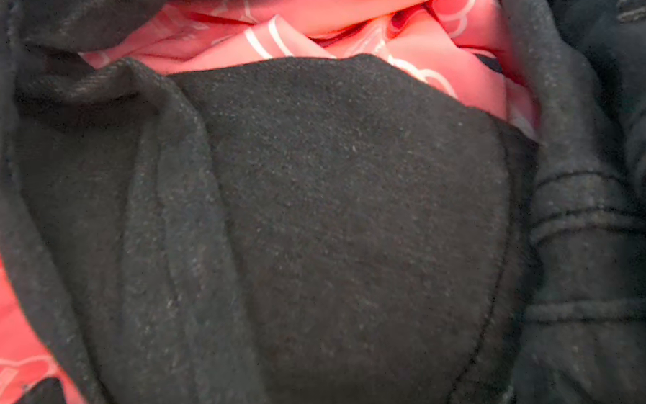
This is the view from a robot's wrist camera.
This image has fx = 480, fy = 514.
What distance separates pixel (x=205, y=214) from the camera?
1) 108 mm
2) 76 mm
1) 108 mm
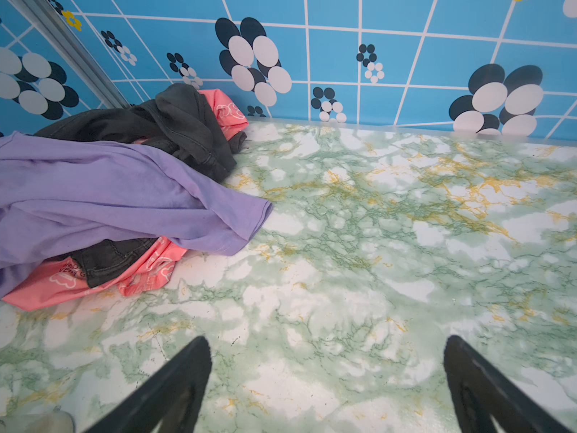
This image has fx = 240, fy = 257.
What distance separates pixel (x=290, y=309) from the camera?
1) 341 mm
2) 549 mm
1) 341 mm
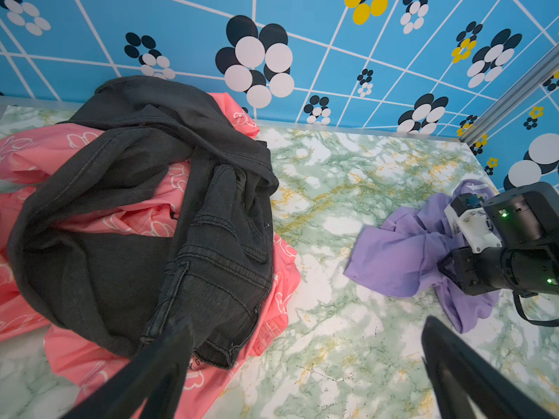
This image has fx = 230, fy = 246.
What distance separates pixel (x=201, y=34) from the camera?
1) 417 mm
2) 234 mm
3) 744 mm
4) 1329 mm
1) 417 mm
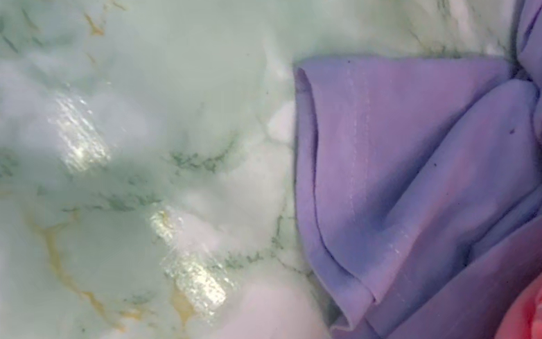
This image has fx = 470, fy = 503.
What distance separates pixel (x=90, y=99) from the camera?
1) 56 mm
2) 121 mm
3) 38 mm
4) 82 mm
2) 121 mm
